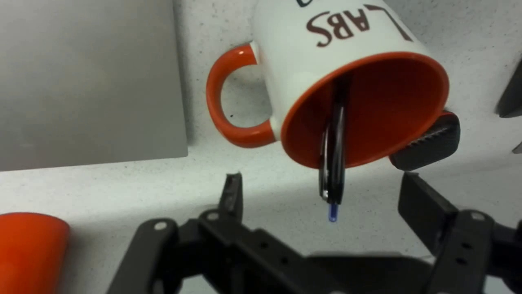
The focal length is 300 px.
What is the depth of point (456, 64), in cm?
25.8
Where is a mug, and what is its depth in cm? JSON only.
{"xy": [323, 39], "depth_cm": 14.0}
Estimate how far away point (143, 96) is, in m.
0.216
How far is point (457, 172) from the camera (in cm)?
42.9
